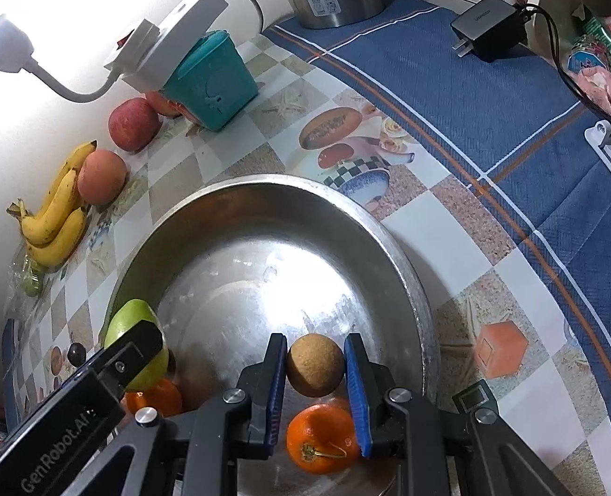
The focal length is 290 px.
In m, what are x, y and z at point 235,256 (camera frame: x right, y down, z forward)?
(-0.049, 0.006, 0.197)

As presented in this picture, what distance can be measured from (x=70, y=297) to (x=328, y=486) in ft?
1.227

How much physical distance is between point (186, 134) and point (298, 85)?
5.53 inches

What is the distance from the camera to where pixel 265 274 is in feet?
0.604

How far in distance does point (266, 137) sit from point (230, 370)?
0.188 m

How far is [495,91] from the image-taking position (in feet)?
0.573

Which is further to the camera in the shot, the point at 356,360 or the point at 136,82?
the point at 136,82

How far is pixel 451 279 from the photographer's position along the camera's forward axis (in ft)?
0.462

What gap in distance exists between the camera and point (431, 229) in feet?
0.508

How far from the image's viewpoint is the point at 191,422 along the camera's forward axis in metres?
0.065

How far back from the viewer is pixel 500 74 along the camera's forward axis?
17.9 cm

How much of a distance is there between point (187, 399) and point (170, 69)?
0.858 ft

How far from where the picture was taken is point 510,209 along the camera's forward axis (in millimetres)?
140

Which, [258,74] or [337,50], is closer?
[337,50]

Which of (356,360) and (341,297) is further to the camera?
(341,297)

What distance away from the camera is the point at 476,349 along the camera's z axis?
0.122 meters

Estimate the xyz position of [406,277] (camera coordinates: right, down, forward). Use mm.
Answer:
(44, 12, 119)

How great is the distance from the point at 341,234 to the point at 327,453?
0.360 feet

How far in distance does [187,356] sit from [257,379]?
0.416ft

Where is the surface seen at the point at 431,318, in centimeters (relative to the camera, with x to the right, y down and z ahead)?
(5.3, 2.9, 10.9)

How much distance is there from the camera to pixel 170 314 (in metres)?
0.203

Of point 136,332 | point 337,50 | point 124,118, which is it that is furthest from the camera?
point 124,118

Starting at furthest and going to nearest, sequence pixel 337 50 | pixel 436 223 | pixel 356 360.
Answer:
pixel 337 50 > pixel 436 223 > pixel 356 360
